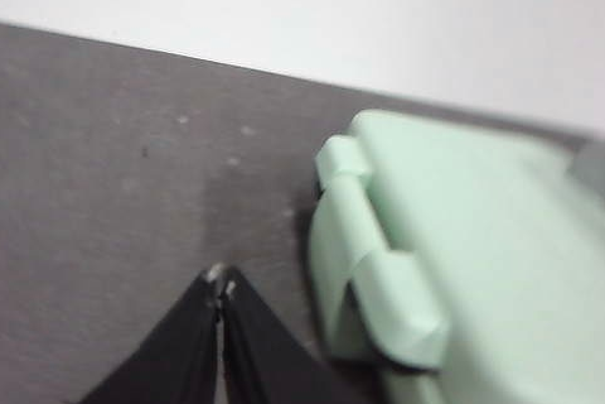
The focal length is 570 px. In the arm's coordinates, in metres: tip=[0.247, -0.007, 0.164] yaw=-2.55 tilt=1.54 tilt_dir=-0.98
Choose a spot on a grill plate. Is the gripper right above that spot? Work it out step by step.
Grill plate: at (477, 288)
Where the gripper would land: below the picture
Offset right in the picture ≈ 0.123 m
Offset up in the picture ≈ 0.103 m
Picture right, in the arm's axes = (cos(yaw), sin(yaw)) = (cos(-2.55), sin(-2.55)) = (-0.830, -0.558)
Picture up, in the arm's axes = (-sin(yaw), cos(yaw)) = (0.558, -0.830)
Move = offset right * picture right + offset up * picture up = 0.123 * (-0.830, -0.558) + 0.103 * (0.558, -0.830) = (-0.045, -0.154) m
New position = tip + move = (0.247, -0.007) + (-0.045, -0.154) = (0.202, -0.161) m
Length of the move = sqrt((-0.045)^2 + (-0.154)^2) = 0.160 m
Lined up (within 0.02 m)? 0.160 >= 0.02, so no
